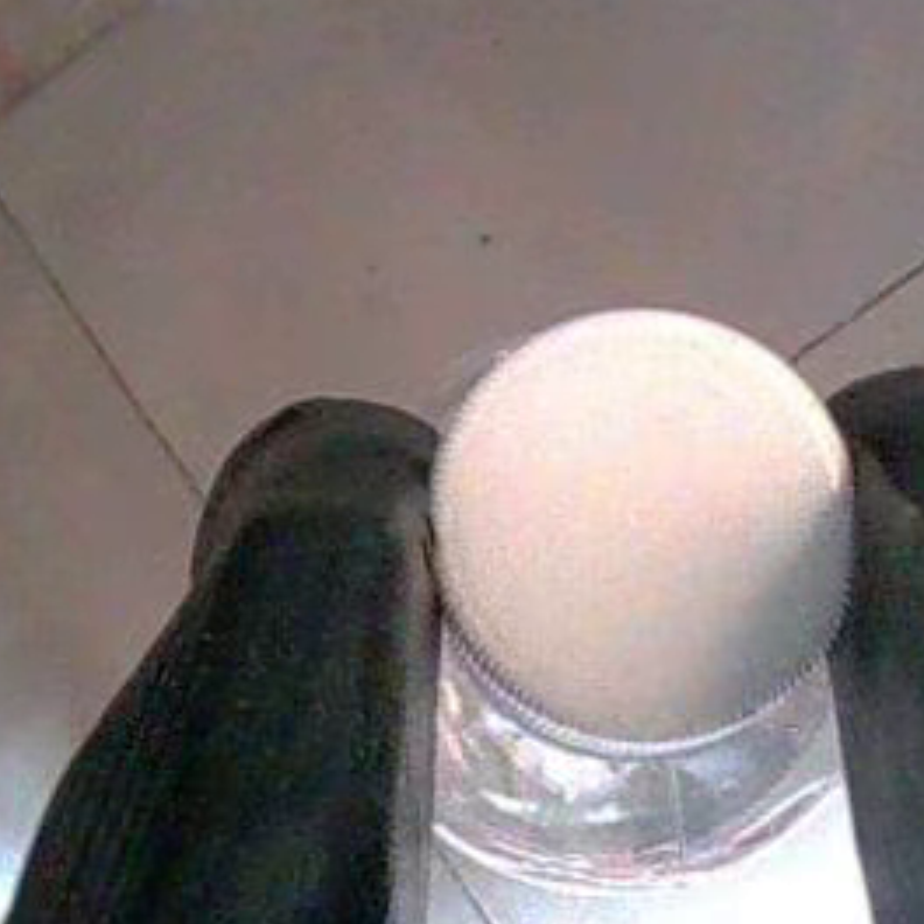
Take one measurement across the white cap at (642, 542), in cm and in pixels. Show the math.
Real size ≈ 2.7 cm
Opposite edges: (642, 313), (642, 747)
Apparent size = 747 - 313 = 434 px
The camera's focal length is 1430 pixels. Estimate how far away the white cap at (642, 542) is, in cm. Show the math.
Distance = focal length · real size / apparent size = 1430 · 2.7 / 434 = 8.9 cm
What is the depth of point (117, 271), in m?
0.709
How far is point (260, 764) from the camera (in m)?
0.061
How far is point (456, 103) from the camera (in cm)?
66.7
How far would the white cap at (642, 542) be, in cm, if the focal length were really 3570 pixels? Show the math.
Distance = focal length · real size / apparent size = 3570 · 2.7 / 434 = 22.2 cm
